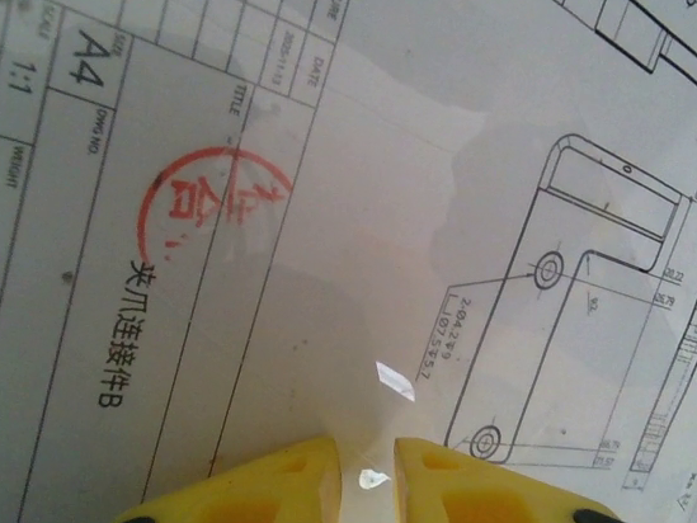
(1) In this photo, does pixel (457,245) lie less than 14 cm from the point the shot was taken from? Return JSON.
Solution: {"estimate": true}
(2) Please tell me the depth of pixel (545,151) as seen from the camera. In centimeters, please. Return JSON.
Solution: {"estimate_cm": 9.5}
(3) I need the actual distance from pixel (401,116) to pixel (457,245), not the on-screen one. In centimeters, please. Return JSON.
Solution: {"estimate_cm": 2.6}
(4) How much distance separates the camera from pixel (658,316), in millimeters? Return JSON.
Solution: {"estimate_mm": 122}
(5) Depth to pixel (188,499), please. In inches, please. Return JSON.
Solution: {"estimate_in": 2.7}
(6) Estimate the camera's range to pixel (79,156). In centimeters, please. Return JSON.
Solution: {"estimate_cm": 6.3}
